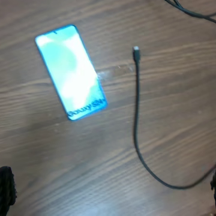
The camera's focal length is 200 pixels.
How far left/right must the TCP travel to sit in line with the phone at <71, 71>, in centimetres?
With respect to the gripper tips, the lateral displacement of the phone at <71, 71> is 6.5 centimetres left.
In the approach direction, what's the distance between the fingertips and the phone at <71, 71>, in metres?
The forward distance from the fingertips along the gripper's axis to the phone at <71, 71> is 0.264 metres.
